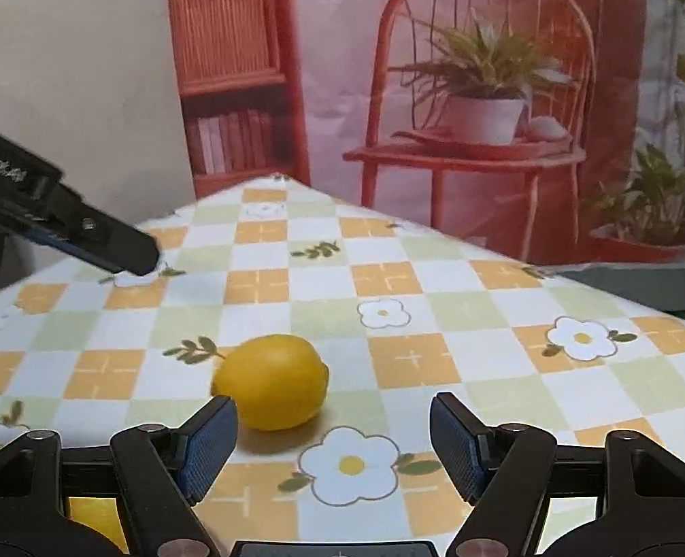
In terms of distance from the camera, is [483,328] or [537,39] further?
[537,39]

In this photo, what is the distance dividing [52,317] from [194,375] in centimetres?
17.0

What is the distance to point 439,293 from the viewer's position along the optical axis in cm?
41.2

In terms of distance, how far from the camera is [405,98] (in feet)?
2.692

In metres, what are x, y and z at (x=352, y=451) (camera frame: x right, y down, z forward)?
(0.006, 0.097, 0.275)

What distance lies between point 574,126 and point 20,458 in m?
0.968

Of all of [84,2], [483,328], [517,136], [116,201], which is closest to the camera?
[483,328]

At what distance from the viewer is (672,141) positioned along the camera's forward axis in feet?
2.803

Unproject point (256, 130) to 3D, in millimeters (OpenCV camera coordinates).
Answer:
(-146, -251, 830)

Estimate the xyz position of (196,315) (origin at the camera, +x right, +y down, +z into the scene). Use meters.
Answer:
(-0.117, 0.029, 0.397)

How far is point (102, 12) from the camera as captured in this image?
95.4 centimetres

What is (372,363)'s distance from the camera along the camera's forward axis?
1.118ft

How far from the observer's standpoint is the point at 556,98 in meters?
0.821

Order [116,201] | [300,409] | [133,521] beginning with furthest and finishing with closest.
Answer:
[116,201] > [300,409] > [133,521]

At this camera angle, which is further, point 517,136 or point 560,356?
point 517,136

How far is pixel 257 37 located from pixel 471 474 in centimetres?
79.8

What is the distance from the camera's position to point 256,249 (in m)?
0.492

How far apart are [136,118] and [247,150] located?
0.432 m

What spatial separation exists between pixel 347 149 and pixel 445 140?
17.3 cm

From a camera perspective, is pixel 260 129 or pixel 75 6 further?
pixel 75 6

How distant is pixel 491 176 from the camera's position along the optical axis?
89.2 cm

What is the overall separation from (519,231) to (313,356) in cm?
77.3

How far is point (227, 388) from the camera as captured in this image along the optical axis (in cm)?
27.2
